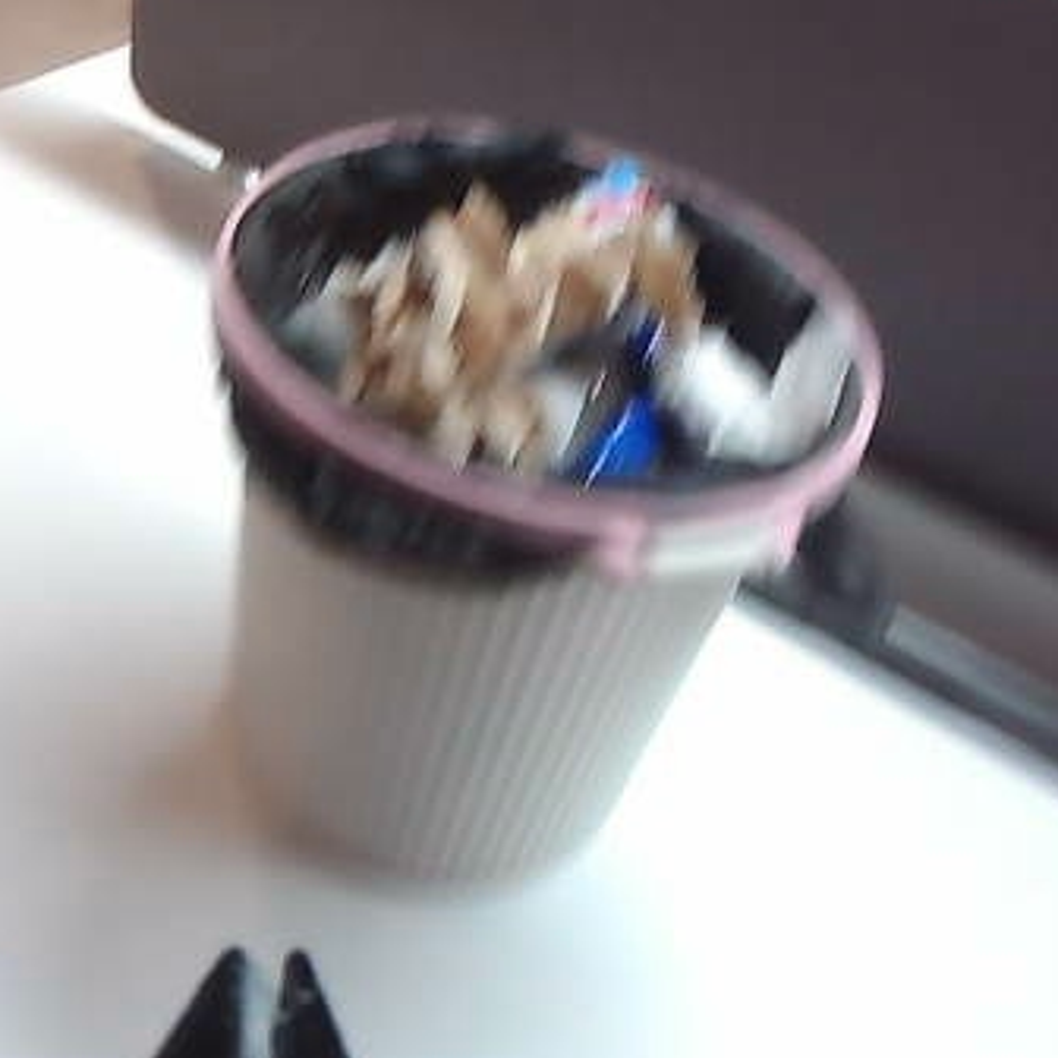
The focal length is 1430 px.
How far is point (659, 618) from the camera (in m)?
0.496
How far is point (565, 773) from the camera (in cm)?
56.2
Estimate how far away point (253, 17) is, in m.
0.971
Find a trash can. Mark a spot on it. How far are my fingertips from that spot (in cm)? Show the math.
Where the fingertips would meet: at (255, 978), depth ≈ 9.6 cm
Trash can: at (467, 643), depth ≈ 49.1 cm
Forward = object depth - fingertip depth = 49.1 - 9.6 = 39.5 cm
Right of the fingertips ≈ 3.6 cm
Down from the fingertips ≈ 4.0 cm
Distance = sqrt(forward^2 + right^2 + down^2) = sqrt(39.5^2 + 3.6^2 + 4.0^2) = 39.9 cm
